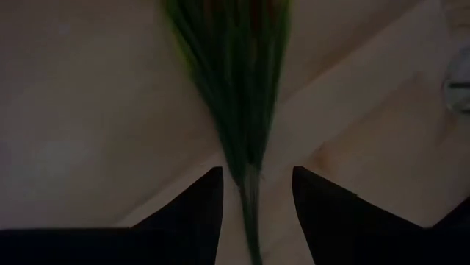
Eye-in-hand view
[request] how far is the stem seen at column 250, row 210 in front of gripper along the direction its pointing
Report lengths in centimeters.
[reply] 4.6 centimetres
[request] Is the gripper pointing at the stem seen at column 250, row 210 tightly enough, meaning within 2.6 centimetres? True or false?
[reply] false
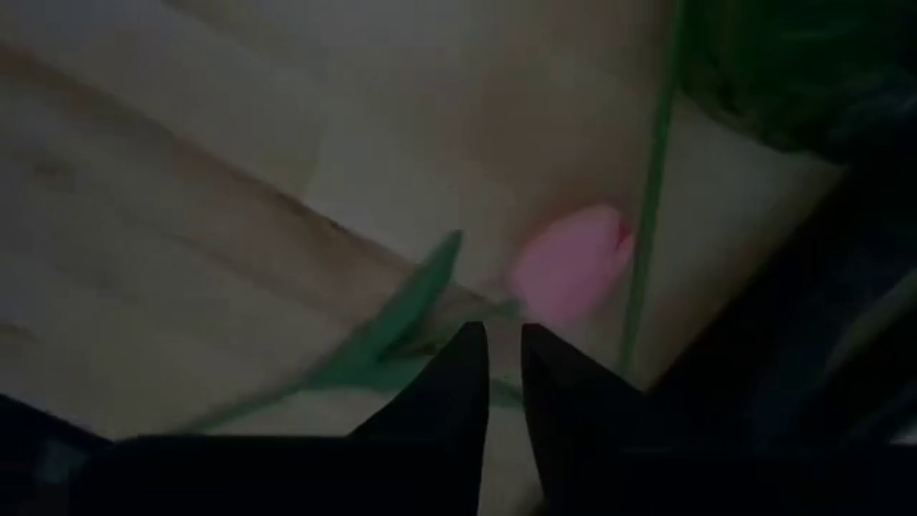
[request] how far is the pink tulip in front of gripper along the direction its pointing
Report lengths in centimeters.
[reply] 6.2 centimetres
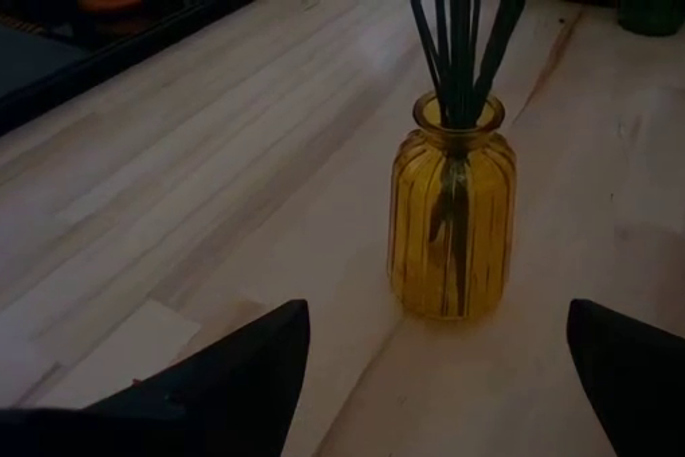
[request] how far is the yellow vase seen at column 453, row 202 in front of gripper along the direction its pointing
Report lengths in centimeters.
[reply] 8.9 centimetres
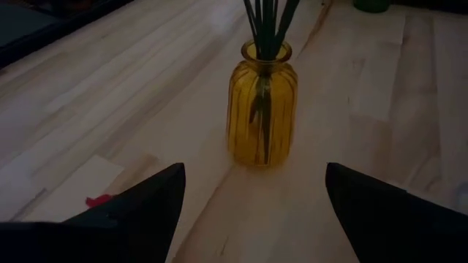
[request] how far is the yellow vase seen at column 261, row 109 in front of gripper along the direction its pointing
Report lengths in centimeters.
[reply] 9.1 centimetres
